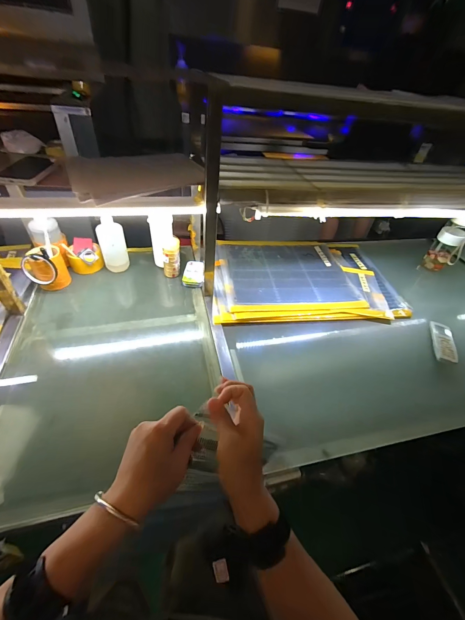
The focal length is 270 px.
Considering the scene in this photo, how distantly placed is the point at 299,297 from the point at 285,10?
6.852ft

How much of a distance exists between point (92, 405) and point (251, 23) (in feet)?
9.10

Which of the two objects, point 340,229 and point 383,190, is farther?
point 340,229

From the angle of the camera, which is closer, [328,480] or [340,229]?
[328,480]

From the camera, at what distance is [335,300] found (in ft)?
2.79

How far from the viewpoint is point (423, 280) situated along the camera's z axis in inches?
53.48

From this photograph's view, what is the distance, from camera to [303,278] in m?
0.92

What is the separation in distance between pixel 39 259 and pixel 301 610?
0.85 metres

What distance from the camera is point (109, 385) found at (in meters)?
0.62

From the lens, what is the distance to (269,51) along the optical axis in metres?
2.12

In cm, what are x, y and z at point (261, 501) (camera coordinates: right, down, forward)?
(3.2, 21.5, 30.7)

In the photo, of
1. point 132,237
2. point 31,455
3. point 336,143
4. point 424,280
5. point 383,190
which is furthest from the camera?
point 336,143

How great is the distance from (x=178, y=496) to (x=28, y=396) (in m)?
0.39

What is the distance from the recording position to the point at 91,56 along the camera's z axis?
1.61 m

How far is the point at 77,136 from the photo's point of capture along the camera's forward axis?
1.34 meters

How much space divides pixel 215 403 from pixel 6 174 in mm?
767

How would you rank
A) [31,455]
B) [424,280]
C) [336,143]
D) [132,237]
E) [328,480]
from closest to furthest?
[31,455] → [328,480] → [132,237] → [424,280] → [336,143]

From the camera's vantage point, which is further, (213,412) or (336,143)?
(336,143)

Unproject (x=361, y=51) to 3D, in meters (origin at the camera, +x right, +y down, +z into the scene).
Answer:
(0.836, -1.671, 1.771)

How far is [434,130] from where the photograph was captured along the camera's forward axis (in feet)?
5.50

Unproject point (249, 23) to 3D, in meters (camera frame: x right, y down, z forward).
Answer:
(0.126, -2.137, 2.041)

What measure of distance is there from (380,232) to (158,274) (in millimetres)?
1953

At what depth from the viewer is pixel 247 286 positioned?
882 mm
